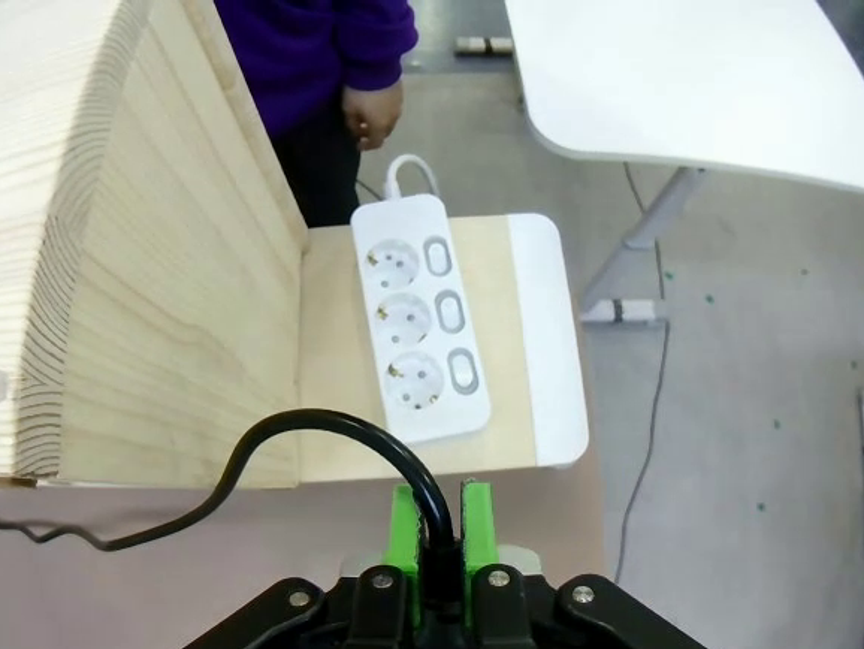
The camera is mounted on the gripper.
Question: I need the width of the white power strip. (Unit: millimeters)
Answer: 67 mm

Question: what depth is the white power strip at
(Unit: millimeters)
Answer: 346 mm

